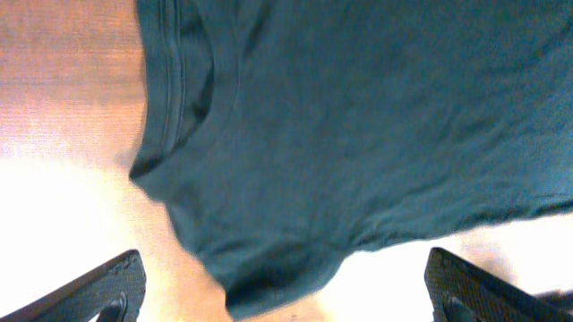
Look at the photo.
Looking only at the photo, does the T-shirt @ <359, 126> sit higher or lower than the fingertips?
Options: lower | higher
higher
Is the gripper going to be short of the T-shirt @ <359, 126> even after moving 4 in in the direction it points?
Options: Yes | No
Yes
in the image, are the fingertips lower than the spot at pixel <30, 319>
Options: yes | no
no
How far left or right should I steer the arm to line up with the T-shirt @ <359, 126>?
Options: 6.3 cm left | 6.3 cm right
6.3 cm right
